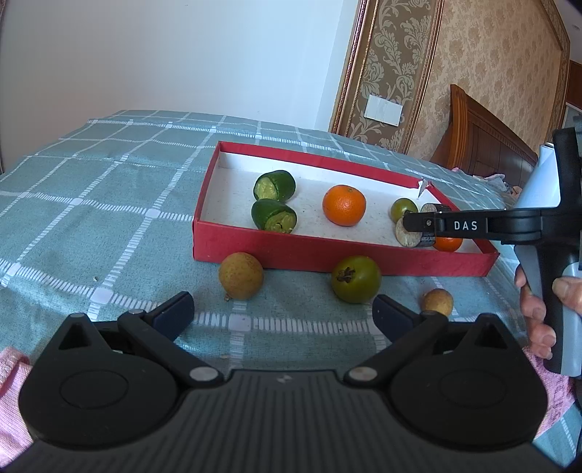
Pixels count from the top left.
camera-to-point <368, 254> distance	19cm
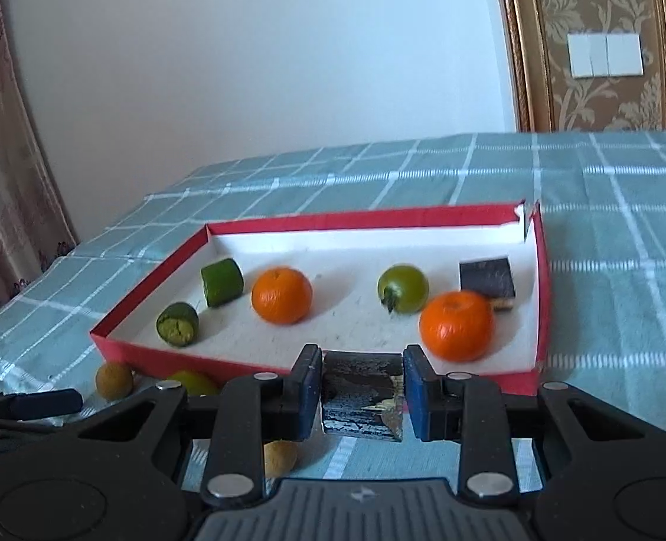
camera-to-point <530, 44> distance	69cm
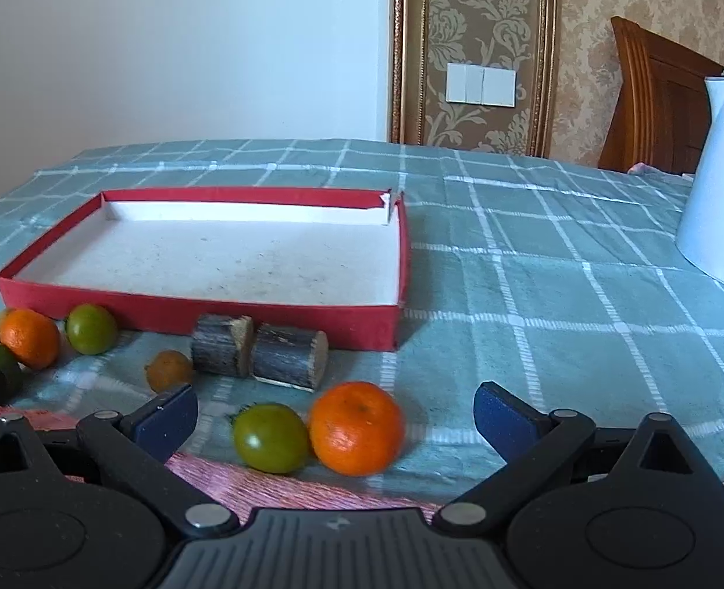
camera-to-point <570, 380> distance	24cm
